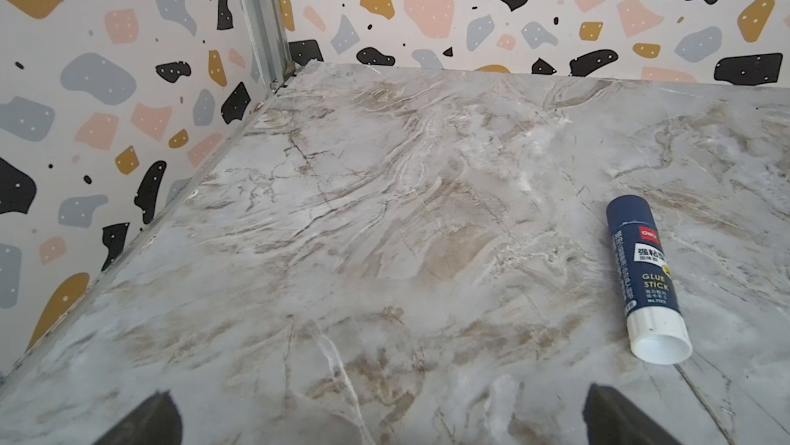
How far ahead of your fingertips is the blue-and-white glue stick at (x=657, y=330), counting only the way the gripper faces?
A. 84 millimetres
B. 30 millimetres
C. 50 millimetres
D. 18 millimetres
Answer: A
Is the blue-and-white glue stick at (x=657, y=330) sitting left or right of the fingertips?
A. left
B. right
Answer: B
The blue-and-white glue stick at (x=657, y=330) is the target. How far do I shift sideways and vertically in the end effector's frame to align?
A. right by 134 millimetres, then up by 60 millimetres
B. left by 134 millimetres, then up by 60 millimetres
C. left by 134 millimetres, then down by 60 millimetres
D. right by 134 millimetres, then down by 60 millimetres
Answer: D
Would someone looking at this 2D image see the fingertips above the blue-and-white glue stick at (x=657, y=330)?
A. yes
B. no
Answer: B
